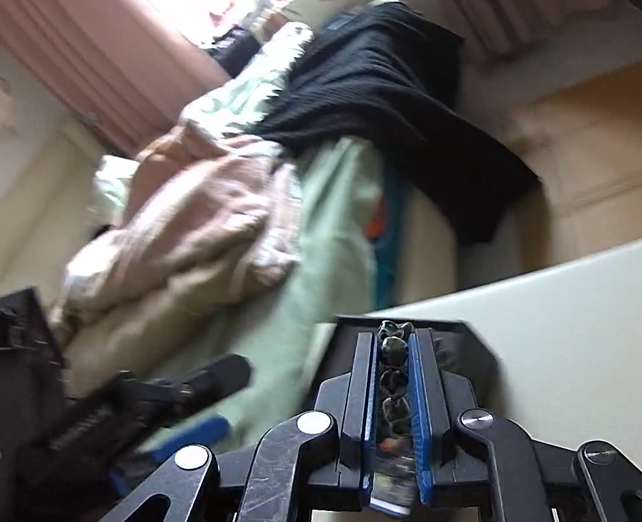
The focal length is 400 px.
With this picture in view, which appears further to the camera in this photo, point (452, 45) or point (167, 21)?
point (167, 21)

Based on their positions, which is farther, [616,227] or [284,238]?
[616,227]

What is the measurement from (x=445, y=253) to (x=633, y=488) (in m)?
0.711

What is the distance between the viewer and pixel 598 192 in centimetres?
70.7

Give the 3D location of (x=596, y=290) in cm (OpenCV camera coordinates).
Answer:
(17.4, 2.1, 21.2)

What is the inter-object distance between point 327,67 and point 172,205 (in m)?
0.567

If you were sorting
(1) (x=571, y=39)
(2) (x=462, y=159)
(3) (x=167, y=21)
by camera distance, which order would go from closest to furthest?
(2) (x=462, y=159) → (1) (x=571, y=39) → (3) (x=167, y=21)

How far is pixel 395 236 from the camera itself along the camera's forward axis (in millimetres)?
641

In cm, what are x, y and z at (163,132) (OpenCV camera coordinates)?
(-87.2, -67.1, 197.6)

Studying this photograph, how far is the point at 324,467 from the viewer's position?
74mm

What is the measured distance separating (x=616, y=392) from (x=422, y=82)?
2.846 ft

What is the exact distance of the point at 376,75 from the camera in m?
0.722

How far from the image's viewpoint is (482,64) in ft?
4.253

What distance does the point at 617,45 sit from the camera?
0.879m

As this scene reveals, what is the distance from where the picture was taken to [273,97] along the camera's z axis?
1006mm

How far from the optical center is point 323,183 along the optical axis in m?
0.558

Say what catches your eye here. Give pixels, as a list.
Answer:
- dark bead bracelet [392,379]

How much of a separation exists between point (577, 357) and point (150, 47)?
194.8 cm
